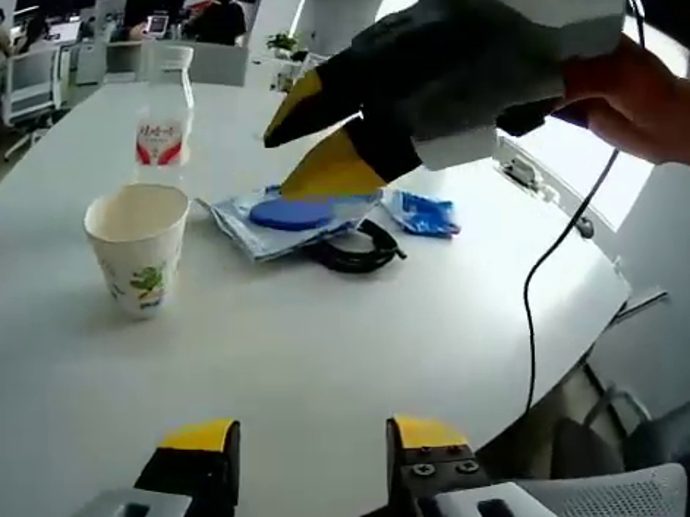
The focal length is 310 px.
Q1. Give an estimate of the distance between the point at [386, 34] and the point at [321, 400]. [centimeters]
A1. 21.8 centimeters

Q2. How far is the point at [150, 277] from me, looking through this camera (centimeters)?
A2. 16.7 centimeters

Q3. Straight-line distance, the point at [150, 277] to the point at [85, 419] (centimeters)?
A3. 10.2 centimeters

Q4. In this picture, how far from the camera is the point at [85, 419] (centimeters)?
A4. 11.5 centimeters

